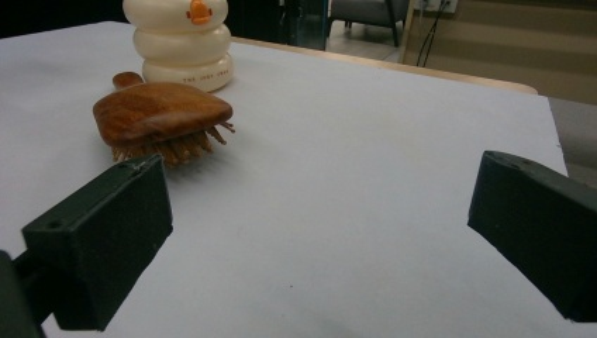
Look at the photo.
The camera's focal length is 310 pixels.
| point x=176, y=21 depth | 11 inches |
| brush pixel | x=164, y=116 |
